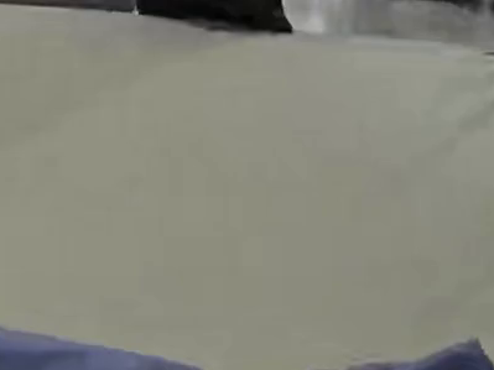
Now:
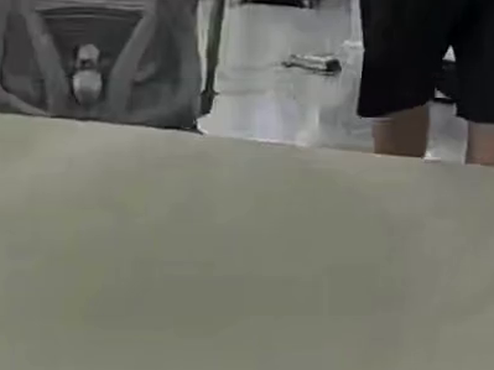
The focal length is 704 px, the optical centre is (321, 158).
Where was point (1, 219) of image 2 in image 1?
out of view
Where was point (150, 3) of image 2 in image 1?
out of view
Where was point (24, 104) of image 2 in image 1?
out of view
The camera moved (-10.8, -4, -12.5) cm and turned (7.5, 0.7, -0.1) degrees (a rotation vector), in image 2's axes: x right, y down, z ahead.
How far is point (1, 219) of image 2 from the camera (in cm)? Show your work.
Same point in image 1: out of view, so can't triangulate
Depth by eye ~ 71.5 cm
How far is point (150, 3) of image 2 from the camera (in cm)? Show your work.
Same point in image 1: out of view, so can't triangulate
Depth by eye ~ 126.5 cm
